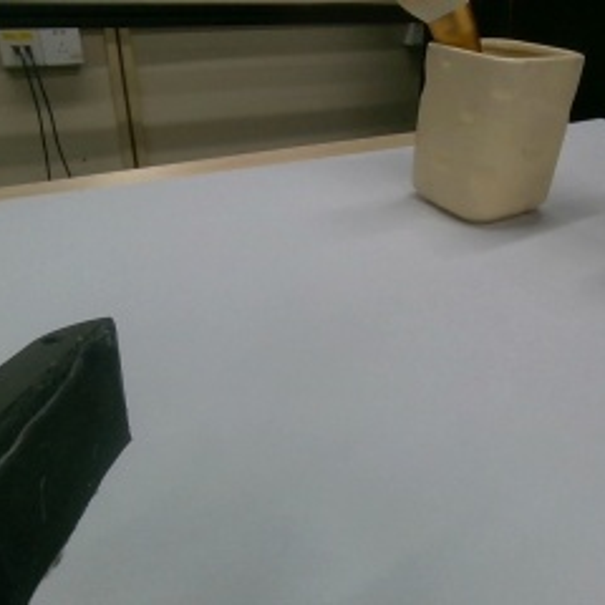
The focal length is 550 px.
**Question:** To push the cup at [497, 92] off the farther of the photo's left and right edges, which side of it do I poke, right or left?
**Answer:** Right.

**Question:** With pixel columns counted from the left edge, is the cup at [497, 92]'s column minus the centre column positive or negative?
**Answer:** Positive.

